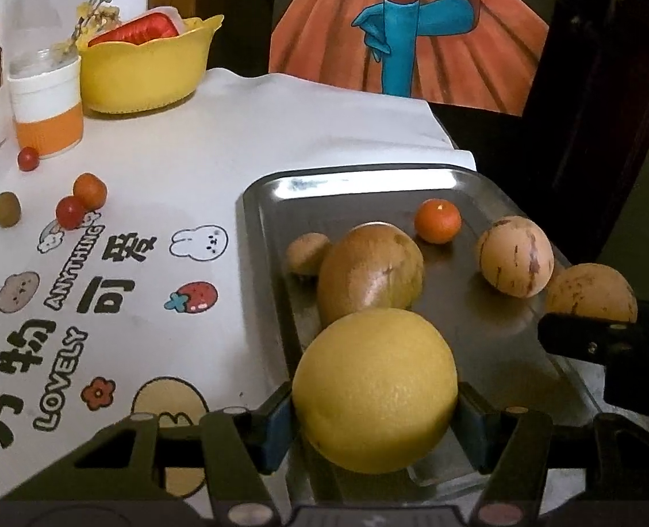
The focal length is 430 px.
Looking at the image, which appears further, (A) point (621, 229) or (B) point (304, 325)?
(A) point (621, 229)

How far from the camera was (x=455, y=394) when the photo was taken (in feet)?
0.411

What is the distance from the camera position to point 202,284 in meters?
0.250

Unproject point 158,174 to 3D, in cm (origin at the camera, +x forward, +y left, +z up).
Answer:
(35.5, 14.9, 7.9)

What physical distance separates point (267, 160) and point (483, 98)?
0.711 metres

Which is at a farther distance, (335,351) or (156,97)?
(156,97)

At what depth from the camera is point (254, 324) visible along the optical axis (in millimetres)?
228

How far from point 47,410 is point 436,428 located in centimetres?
18.1

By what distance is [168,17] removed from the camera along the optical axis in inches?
15.84

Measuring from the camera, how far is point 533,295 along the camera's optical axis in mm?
240

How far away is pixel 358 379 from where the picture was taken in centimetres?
12.0

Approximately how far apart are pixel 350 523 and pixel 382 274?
14.8 cm

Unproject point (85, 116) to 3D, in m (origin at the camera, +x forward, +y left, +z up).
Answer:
(0.462, 0.309, 0.189)

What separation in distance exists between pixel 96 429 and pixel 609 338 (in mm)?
221

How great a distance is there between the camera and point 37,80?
31.9 centimetres

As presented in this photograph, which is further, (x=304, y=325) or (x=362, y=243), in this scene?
(x=304, y=325)

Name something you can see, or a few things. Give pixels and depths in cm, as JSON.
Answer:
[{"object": "steel tray", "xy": [372, 182], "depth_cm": 34.5}, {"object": "orange-and-white jar", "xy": [46, 110], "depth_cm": 34.5}, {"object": "yellow bowl", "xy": [150, 62], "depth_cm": 40.4}, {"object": "big yellow lemon-like fruit", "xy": [375, 389], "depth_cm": 11.7}, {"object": "pale streaked fruit", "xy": [514, 257], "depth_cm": 23.1}, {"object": "small brown fruit", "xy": [307, 252], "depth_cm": 24.8}]

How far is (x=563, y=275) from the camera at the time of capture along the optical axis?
0.182 meters
